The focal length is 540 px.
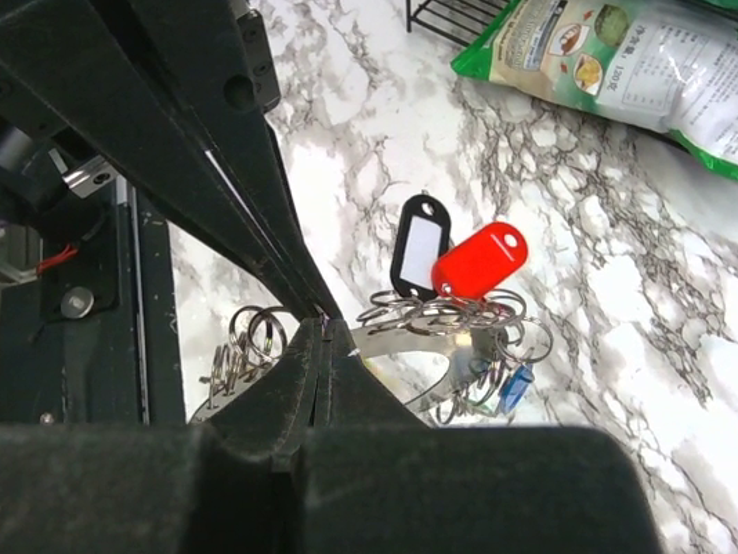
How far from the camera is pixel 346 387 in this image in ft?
0.312

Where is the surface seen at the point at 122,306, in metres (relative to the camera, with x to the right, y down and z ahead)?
(-0.218, 0.026, 0.470)

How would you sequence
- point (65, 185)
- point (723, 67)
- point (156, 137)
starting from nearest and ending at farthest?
point (156, 137), point (723, 67), point (65, 185)

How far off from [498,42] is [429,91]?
8.7 cm

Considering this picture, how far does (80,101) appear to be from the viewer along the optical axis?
0.364 ft

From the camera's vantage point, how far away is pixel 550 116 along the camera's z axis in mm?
508

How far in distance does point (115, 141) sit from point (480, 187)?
0.400m

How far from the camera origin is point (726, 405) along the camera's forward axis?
39.4 cm

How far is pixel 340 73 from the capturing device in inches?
21.89

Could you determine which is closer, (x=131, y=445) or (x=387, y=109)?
(x=131, y=445)

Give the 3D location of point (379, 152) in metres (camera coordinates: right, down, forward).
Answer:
(0.010, -0.118, 0.511)

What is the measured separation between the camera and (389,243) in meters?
0.471

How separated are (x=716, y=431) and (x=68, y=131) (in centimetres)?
43.2

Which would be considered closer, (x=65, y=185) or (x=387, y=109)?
(x=65, y=185)

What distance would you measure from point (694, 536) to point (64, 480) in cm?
43.4

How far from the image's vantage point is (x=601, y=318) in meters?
0.428

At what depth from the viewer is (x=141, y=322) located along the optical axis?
0.467 meters
